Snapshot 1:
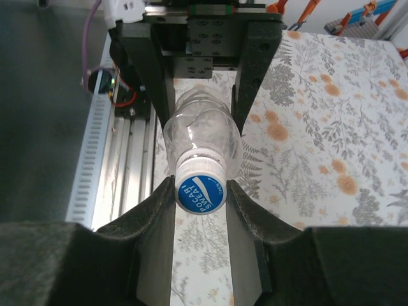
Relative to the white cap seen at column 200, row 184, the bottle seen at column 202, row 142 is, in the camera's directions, 0.00 metres to the right, 0.02 metres up and 0.03 metres forward.
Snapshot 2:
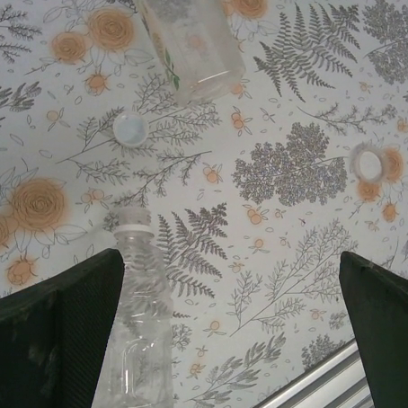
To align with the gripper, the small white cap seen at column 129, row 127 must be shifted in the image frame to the right.
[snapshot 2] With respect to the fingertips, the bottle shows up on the left side of the frame.
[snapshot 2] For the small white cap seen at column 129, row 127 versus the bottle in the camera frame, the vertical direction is down.
